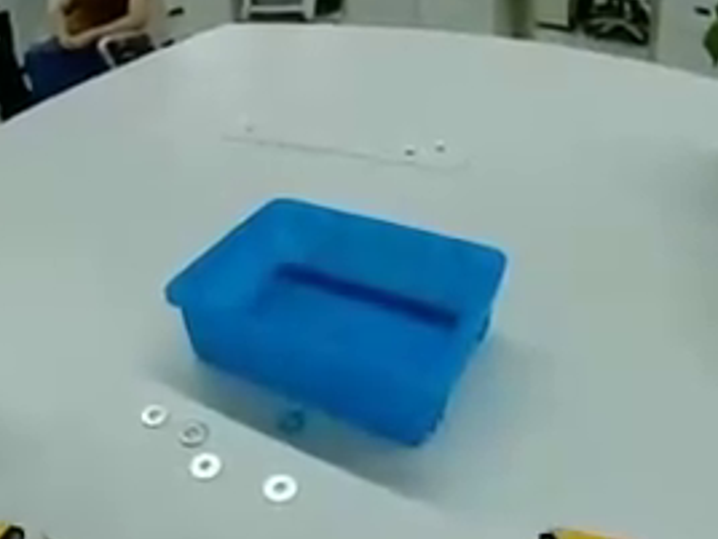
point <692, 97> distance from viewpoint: 73 cm.
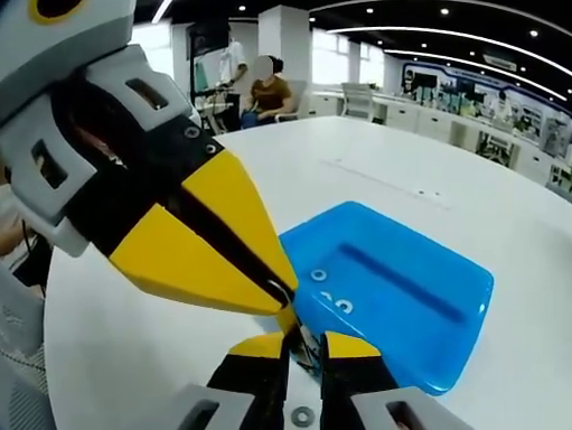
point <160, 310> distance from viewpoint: 20 cm.
